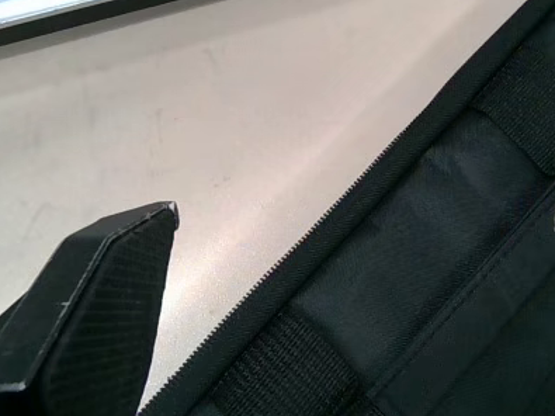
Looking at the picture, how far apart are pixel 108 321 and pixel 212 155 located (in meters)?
0.136

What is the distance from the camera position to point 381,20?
0.751 feet

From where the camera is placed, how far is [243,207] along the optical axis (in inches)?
7.94

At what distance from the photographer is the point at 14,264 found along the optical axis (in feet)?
0.628

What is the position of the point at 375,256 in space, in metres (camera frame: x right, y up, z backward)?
(0.032, -0.015, -0.176)

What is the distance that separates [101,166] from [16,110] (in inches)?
1.56

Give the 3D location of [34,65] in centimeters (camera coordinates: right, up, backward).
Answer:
(-9.3, 5.5, -21.5)

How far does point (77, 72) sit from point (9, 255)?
73mm

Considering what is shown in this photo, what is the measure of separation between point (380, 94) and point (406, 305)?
0.089 meters

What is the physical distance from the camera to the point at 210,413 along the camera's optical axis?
0.165 m

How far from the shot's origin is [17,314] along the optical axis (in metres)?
0.069

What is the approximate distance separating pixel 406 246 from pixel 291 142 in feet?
0.203

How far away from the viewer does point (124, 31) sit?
222 mm

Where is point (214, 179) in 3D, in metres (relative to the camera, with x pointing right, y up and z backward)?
(-0.023, 0.011, -0.204)

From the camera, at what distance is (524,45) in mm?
196

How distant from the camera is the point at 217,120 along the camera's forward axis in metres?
0.212

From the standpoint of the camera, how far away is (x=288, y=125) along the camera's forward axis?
0.212 m
